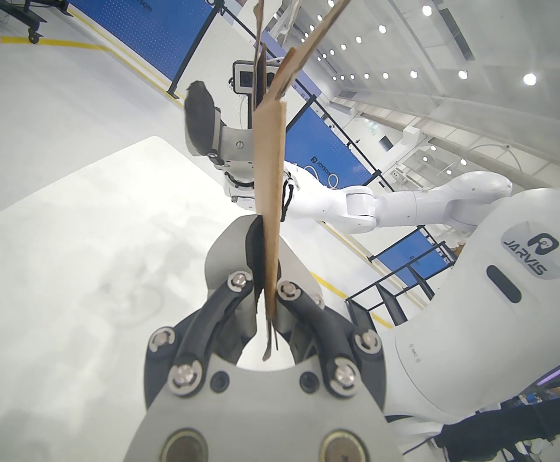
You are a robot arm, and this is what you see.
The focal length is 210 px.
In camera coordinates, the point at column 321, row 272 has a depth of two hundred thirty-six centimetres.
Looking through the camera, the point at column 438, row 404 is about thirty-nine centimetres away.
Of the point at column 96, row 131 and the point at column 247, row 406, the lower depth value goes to the point at column 247, row 406.
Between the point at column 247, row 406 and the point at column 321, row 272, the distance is two hundred forty-two centimetres.
